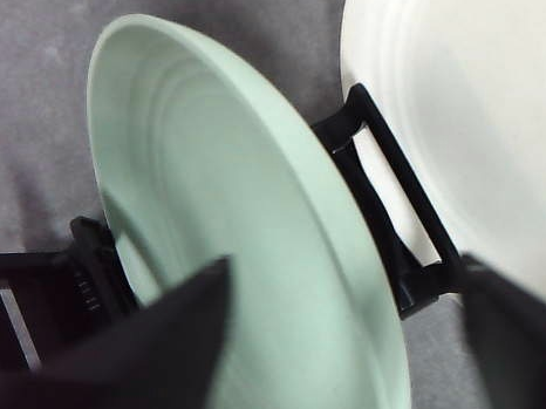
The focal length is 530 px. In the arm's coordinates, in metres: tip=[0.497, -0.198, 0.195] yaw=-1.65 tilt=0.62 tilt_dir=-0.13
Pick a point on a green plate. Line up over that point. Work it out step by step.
Green plate: pixel (244, 234)
Going straight down, the gripper lands at: (344, 271)
Error right in the image: about -0.038 m
Error up in the image: about 0.020 m
Image right, in the arm's axes = (cos(yaw), sin(yaw)) = (cos(-1.65), sin(-1.65)) = (-0.079, -0.997)
Image up, in the arm's axes = (-sin(yaw), cos(yaw)) = (0.997, -0.079)
Move = error right * image right + error up * image up = -0.038 * (-0.079, -0.997) + 0.020 * (0.997, -0.079) = (0.023, 0.036) m
Goal = tip + move = (0.497, -0.198) + (0.023, 0.036) = (0.520, -0.162) m
Distance to move = sqrt(0.023^2 + 0.036^2) = 0.043 m
Already lined up (within 0.02 m)? 0.043 >= 0.02, so no
